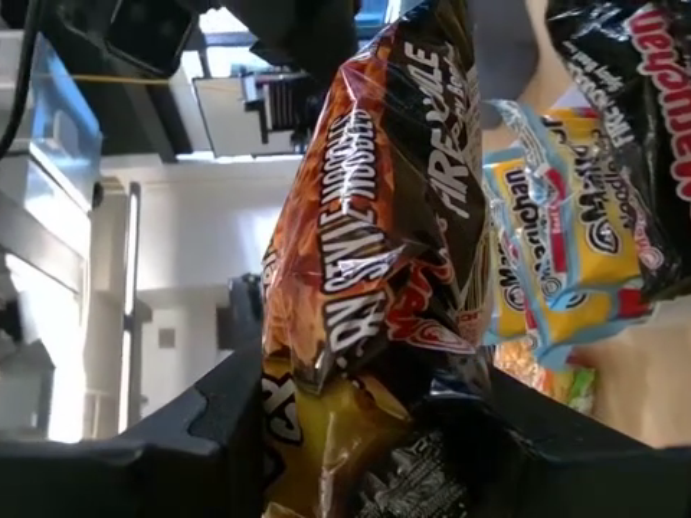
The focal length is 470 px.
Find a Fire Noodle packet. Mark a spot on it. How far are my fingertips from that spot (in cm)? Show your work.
Where the fingertips would meet: at (342, 345), depth ≈ 11.0 cm
Fire Noodle packet: at (376, 266), depth ≈ 7.1 cm
Forward = object depth − fingertip depth = 7.1 − 11.0 = -3.9 cm
Right of the fingertips ≈ 0.2 cm
Down from the fingertips ≈ -1.9 cm
Straight-line distance = √(forward² + right² + down²) = √((-3.9)² + 0.2² + (-1.9)²) = 4.3 cm
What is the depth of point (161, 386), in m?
4.124
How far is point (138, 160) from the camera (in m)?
4.589
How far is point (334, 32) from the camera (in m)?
0.215
